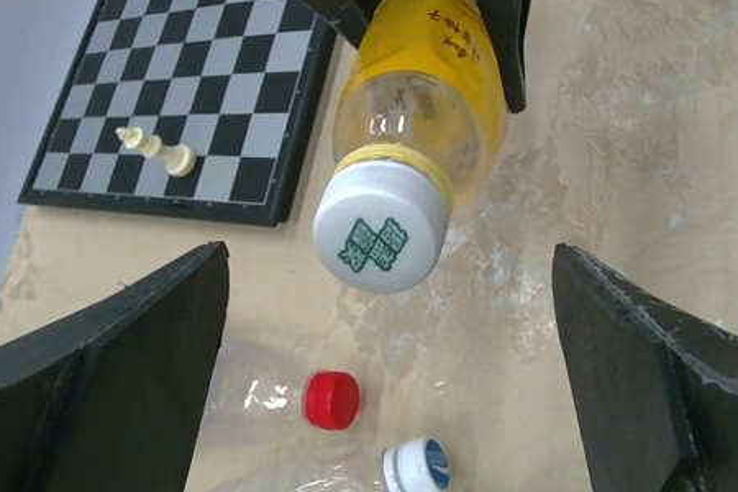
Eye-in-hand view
<question>What's the distance to the yellow bottle from the camera position? (Unit: cm) Format: JSON</question>
<answer>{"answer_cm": 16.9}</answer>
<question>Are my fingertips within 3 cm of the white cap near (382, 218)? Format: JSON</question>
<answer>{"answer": true}</answer>
<question>The gripper needs to line up with the yellow bottle; what side-to-side move does that take? (Unit: cm) Format: JSON Count right as positive.</question>
<answer>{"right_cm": 0.8}</answer>
